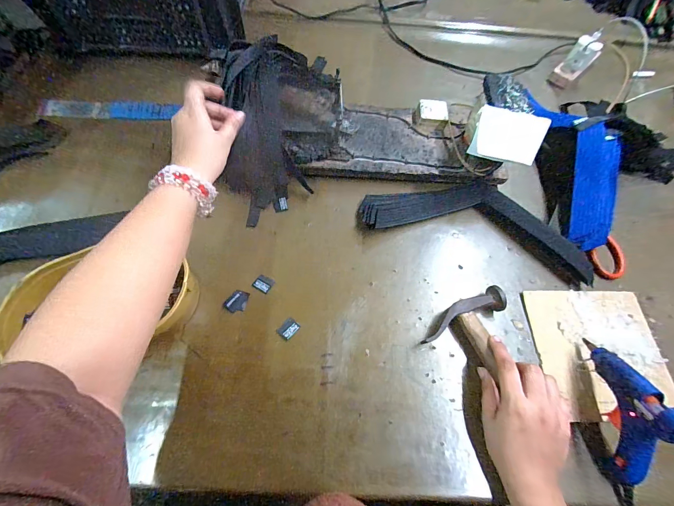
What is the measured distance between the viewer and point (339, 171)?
467 mm

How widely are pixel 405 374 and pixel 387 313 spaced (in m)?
0.077

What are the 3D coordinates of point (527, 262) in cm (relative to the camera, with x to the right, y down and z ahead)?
(27.5, 1.3, 44.5)

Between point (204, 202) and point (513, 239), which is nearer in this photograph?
point (204, 202)

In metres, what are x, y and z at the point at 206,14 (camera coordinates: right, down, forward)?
(-0.220, -0.404, 0.521)

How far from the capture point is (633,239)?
521 mm

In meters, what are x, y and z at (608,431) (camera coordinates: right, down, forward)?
(0.309, 0.203, 0.350)

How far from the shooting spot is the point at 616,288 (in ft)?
1.388

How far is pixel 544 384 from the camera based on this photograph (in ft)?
1.068

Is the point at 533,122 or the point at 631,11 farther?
the point at 631,11

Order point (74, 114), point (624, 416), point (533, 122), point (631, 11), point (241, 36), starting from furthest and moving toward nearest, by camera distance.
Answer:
1. point (631, 11)
2. point (241, 36)
3. point (74, 114)
4. point (533, 122)
5. point (624, 416)

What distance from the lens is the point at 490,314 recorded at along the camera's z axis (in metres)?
0.408

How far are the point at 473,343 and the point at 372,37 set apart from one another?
2.084ft

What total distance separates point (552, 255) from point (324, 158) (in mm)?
359

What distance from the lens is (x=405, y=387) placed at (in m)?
0.368

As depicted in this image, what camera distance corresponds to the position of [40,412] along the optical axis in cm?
17.1

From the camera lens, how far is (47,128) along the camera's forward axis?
18.06 inches

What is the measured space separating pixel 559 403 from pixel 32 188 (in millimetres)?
726

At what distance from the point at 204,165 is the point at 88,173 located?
26.4 cm

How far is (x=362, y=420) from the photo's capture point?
348 millimetres

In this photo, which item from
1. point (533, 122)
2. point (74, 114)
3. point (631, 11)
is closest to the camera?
point (533, 122)

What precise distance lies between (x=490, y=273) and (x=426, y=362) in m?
0.160

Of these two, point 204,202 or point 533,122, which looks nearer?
point 204,202
